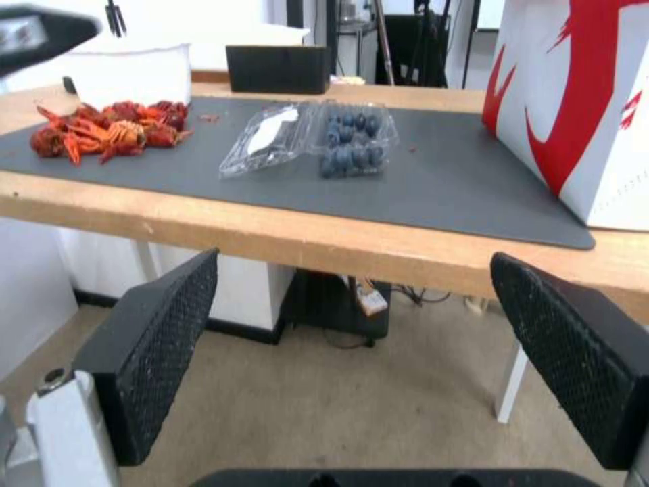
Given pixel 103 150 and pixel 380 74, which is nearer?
pixel 103 150

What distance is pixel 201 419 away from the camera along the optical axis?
3.521 feet

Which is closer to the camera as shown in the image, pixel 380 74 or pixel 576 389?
pixel 576 389

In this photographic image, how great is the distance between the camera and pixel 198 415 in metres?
1.081

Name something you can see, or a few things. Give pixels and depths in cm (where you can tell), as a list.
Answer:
- bag (581,102): 29.4 cm
- container (318,138)

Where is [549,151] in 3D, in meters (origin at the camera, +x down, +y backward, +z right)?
(-0.072, -0.335, 0.230)

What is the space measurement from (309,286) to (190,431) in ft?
2.007

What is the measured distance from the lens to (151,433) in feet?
0.257

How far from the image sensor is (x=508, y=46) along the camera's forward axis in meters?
0.432

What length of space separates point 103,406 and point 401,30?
279.8 centimetres

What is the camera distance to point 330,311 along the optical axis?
1326mm

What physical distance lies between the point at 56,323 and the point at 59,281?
0.440ft

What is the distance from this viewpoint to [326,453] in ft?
3.217

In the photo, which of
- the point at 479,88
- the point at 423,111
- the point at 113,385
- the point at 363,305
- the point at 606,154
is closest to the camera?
the point at 113,385

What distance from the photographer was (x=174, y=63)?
0.592 metres

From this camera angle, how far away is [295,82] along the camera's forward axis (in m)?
0.748

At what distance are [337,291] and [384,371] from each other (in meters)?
0.336

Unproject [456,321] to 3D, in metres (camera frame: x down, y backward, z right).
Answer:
(0.243, -1.371, 0.547)
